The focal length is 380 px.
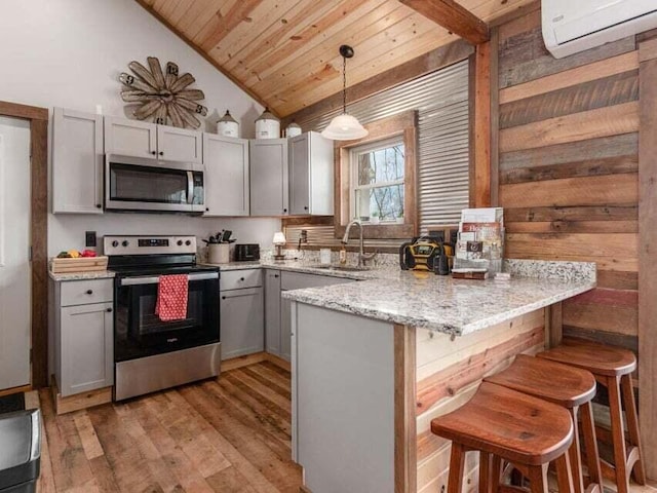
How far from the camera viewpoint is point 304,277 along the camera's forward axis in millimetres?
3090

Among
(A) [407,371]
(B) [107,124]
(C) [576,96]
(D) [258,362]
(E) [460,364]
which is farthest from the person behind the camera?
(D) [258,362]

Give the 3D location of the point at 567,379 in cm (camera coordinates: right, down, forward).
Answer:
(91, 51, 144)

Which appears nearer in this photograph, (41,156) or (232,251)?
(41,156)

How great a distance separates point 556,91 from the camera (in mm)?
2115

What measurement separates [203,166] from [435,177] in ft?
6.60

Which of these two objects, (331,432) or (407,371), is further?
(331,432)

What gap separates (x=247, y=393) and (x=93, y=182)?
2.04 metres

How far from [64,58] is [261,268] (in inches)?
94.8

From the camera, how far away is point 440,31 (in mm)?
2607

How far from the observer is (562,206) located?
2.11m

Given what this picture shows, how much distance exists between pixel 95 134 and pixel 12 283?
1.34 metres

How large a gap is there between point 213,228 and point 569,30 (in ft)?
10.6

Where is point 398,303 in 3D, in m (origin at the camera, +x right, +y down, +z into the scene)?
(0.27, 0.22, 1.44)

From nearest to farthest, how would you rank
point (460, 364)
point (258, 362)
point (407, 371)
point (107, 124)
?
point (407, 371)
point (460, 364)
point (107, 124)
point (258, 362)

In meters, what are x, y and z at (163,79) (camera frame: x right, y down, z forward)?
(-1.55, -1.57, 3.54)

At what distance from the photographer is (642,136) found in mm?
1825

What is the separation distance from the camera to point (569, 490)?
1152 mm

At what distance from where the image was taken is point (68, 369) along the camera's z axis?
101 inches

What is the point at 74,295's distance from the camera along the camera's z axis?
2.57 meters

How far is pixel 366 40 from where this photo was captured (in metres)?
2.92

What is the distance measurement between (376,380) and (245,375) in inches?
85.9

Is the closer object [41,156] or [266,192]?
[41,156]
